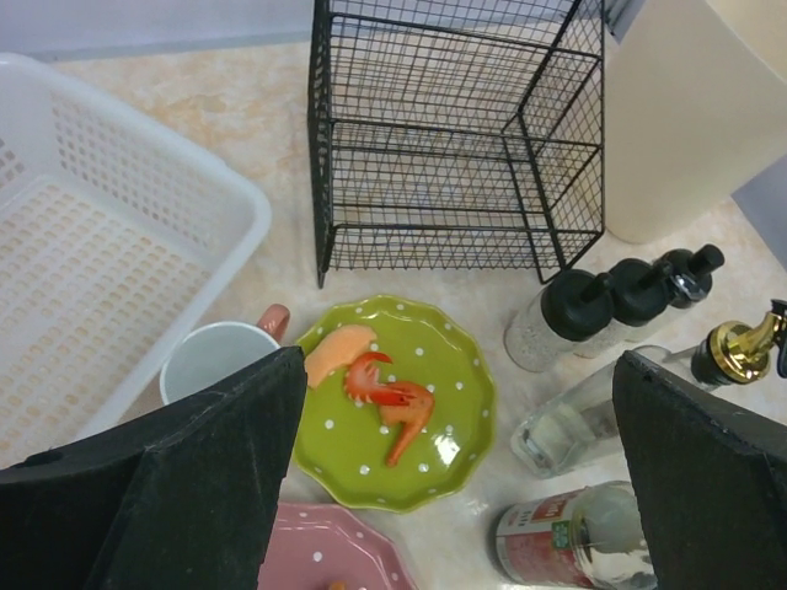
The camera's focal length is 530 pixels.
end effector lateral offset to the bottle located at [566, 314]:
10 cm right.
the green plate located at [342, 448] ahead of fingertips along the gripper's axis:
11 cm.
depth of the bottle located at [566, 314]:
46 cm.
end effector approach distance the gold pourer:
9 cm.
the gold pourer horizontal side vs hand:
Right.
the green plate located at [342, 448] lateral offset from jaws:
9 cm left.
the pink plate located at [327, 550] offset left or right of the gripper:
10 cm left.
